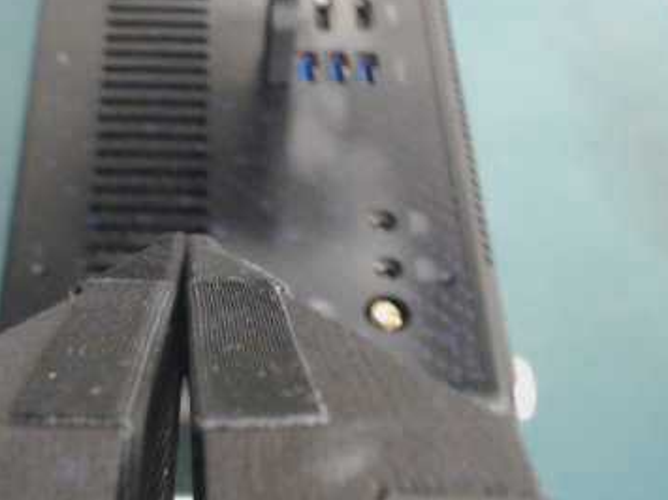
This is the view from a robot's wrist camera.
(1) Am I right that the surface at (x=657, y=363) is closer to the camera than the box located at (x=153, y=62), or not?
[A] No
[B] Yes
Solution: A
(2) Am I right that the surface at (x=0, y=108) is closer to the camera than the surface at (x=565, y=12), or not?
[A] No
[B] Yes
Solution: B
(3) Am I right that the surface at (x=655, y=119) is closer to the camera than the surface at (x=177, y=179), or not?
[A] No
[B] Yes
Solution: A
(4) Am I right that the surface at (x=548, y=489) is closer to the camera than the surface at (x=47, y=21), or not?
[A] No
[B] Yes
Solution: A
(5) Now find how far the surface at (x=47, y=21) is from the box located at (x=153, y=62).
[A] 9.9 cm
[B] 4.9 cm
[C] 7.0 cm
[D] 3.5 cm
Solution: D
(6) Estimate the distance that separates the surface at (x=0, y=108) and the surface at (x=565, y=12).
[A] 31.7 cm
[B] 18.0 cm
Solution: A
